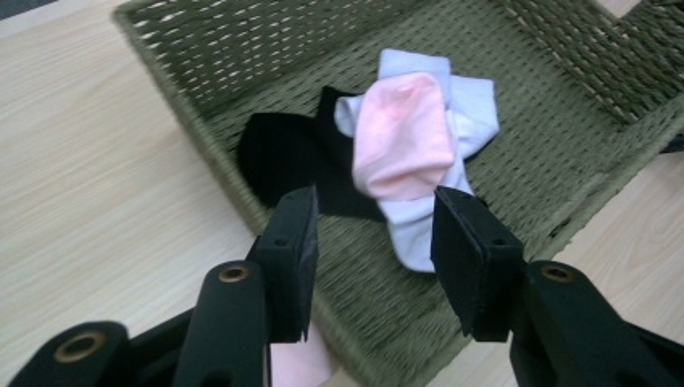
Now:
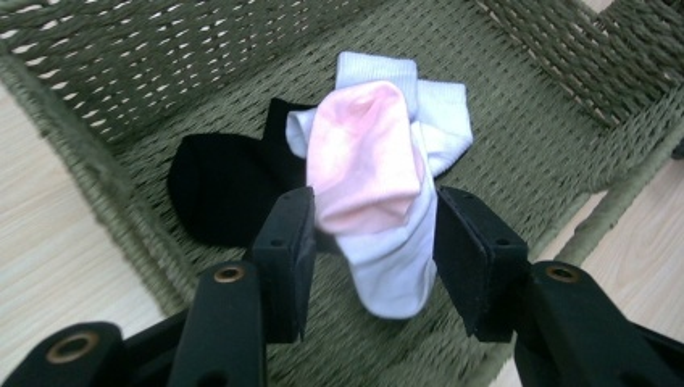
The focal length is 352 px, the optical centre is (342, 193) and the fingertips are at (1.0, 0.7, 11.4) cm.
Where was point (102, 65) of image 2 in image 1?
[196, 51]
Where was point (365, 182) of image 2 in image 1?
[406, 154]
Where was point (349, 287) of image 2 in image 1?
[386, 249]
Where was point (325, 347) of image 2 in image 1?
[364, 297]
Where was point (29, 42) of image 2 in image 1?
[153, 30]
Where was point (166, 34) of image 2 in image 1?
[245, 28]
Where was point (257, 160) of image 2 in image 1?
[311, 136]
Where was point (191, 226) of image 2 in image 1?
[256, 190]
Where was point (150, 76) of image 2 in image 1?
[227, 63]
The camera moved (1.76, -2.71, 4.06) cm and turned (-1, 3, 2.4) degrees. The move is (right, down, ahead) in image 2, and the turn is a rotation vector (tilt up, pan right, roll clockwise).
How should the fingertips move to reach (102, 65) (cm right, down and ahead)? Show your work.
Same point in image 1: (196, 51)
Lens distortion: small
Without the rotation = (196, 51) rotated by (1, -3, -2.4) degrees = (167, 47)
Disparity in x = 167 - 102 = 65 px
Pixels from centre = 167 - 342 = -175 px
Depth = (focal length × move right - pixels from centre × move ahead) / disparity = (352 × 1.76 - (-175) × 4.06) / 65 = (619.52 - (-710.5)) / 65 = 1330.02 / 65 = 20.5 cm
Right of the camera ≈ -14.2 cm
Down from the camera ≈ -7.6 cm
From the fingertips = (right, down, depth) - fingertips = (-14.2, -7.6, 20.5) - (1.0, 0.7, 11.4) = (-15.2, -8.3, 9.1) cm
Is that point where the fingertips would close? no
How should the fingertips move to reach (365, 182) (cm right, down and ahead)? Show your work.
Same point in image 1: (406, 154)
Lens distortion: small
Without the rotation = (406, 154) rotated by (1, -3, -2.4) degrees = (385, 146)
Disparity in y = 146 - 182 = -36 px
Pixels from centre = 146 - 193 = -47 px
Depth = (focal length × move down - pixels from centre × move ahead) / disparity = (352 × (-2.71) - (-47) × 4.06) / (-36) = (-953.92 - (-190.82)) / (-36) = -763.1 / (-36) = 21.2 cm
Right of the camera = (x - centre x) × depth / focal length = (365 - 342) × 21.2 / 352 = 1.4 cm
Down from the camera = (y - centre y) × depth / focal length = (182 - 193) × 21.2 / 352 = -0.7 cm
From the fingertips = (right, down, depth) - fingertips = (1.4, -0.7, 21.2) - (1.0, 0.7, 11.4) = (0.4, -1.4, 9.8) cm
Is that point where the fingertips would close? no
